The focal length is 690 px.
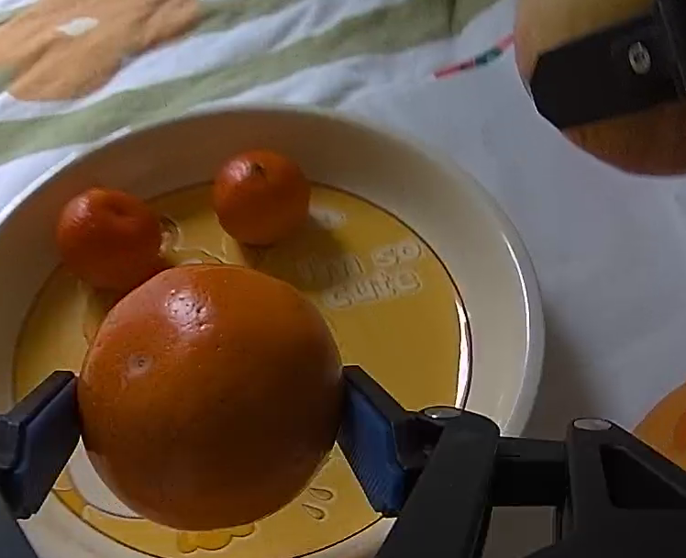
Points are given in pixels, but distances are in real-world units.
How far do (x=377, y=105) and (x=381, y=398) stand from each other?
23.4 centimetres

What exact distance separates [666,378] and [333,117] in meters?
0.164

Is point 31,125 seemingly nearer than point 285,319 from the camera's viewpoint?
No

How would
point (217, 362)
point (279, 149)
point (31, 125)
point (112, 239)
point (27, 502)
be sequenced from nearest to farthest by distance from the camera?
point (27, 502), point (217, 362), point (112, 239), point (279, 149), point (31, 125)

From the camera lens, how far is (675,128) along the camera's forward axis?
14.3 centimetres

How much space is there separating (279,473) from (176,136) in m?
0.182

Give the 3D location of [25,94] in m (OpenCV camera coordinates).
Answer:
(-0.325, -0.191, 0.635)

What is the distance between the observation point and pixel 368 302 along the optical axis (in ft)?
0.808

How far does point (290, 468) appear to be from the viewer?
12.6 cm

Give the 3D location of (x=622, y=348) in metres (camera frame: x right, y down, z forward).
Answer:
(0.105, 0.027, 0.240)

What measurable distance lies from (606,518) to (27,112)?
669mm

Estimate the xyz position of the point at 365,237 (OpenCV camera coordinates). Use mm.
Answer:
(9, -16, 265)

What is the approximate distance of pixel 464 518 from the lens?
0.079 m

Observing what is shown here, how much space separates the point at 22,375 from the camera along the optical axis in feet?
0.724

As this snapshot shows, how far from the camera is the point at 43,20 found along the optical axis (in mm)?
729

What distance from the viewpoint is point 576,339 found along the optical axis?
24.3 cm

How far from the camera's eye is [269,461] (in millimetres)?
122

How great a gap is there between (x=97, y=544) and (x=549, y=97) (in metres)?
0.166

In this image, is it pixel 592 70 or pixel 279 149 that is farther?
pixel 279 149

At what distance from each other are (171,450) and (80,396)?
0.076 feet

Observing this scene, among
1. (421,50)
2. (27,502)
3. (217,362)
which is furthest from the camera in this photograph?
(421,50)

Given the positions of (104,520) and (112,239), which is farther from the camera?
(112,239)

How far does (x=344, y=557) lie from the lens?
0.167m
